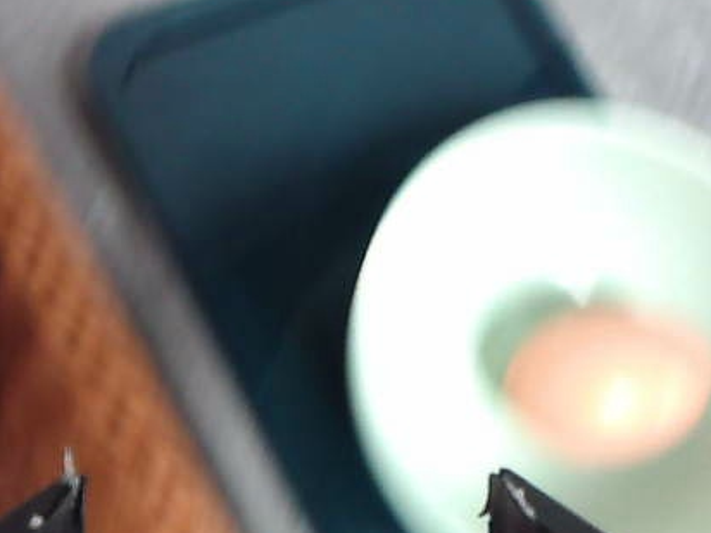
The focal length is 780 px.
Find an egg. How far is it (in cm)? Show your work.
Pixel: (608, 385)
Endpoints: (593, 466), (623, 308)
Apparent span = √((623 − 593)² + (466 − 308)²) = 161 px
Physical span ≈ 5.3 cm
Depth = focal length × physical span ÷ apparent span = 780 × 5.3 ÷ 161 = 25.7 cm
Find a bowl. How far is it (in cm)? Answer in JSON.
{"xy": [558, 204], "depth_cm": 25.0}
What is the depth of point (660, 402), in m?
0.246
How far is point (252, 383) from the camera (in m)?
0.244
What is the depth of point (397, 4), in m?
0.286
